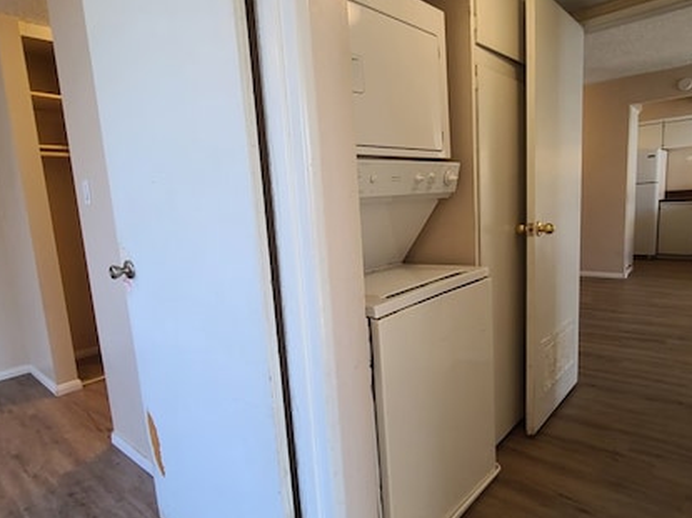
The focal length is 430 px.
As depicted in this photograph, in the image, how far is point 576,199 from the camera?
7.27 ft

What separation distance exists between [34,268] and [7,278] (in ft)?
1.93

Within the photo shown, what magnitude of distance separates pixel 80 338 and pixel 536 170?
11.3 feet

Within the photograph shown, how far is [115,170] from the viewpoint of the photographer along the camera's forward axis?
54.0 inches

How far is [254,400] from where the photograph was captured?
110 centimetres

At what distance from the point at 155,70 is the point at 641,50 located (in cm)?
416

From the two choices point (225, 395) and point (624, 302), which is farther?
point (624, 302)

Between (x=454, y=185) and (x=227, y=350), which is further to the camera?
(x=454, y=185)

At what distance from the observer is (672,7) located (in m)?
2.09

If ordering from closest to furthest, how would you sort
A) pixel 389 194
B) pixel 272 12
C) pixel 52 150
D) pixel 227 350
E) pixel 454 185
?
pixel 272 12, pixel 227 350, pixel 389 194, pixel 454 185, pixel 52 150

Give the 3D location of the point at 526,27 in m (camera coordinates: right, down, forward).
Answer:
(0.75, -0.96, 1.81)

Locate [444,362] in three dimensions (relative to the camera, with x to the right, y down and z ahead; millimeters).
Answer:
(312, 327, 1363)

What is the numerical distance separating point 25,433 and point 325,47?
8.27 ft

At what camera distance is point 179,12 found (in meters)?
1.04

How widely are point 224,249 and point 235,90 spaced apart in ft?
1.19

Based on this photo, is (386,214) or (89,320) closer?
(386,214)

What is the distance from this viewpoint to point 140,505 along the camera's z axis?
1686 millimetres

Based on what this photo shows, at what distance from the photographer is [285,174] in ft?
3.16

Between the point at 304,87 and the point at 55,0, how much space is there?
4.75ft

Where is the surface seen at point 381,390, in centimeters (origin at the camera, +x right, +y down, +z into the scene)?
(9, 35, 115)

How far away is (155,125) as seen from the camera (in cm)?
117

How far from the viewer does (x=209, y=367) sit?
1.20m

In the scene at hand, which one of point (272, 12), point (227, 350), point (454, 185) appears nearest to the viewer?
point (272, 12)
